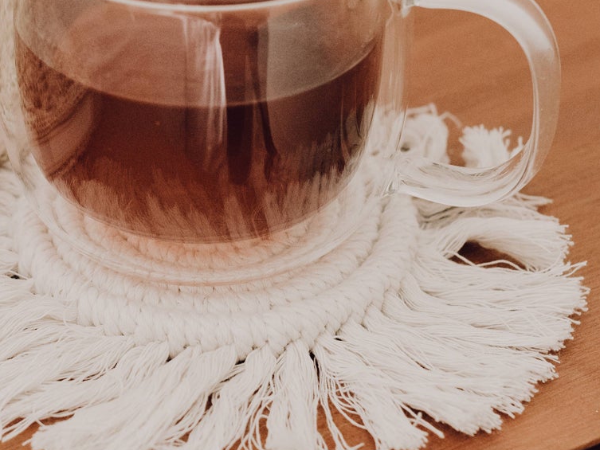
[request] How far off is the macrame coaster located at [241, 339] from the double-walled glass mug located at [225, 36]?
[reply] 7.2cm
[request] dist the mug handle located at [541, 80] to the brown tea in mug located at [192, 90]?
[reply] 8.0cm
